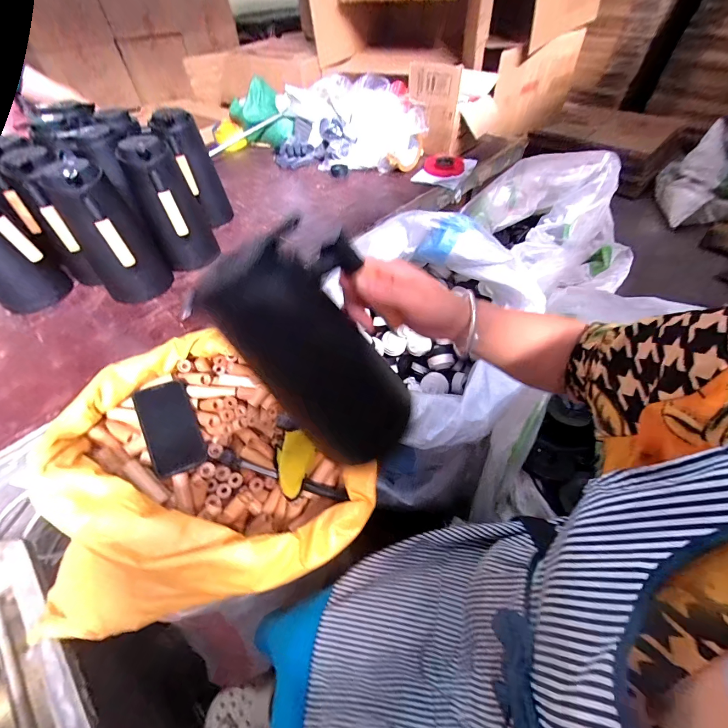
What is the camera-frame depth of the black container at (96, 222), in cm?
66.1
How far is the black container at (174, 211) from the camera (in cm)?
73.2
